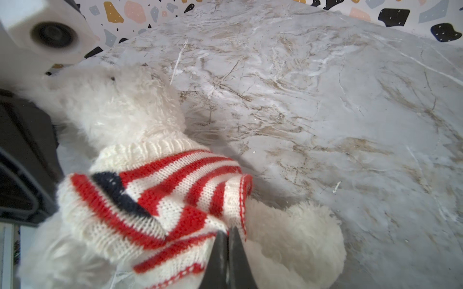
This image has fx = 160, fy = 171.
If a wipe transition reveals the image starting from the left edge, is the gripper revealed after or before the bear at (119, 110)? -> after
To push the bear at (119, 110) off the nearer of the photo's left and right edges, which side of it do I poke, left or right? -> right
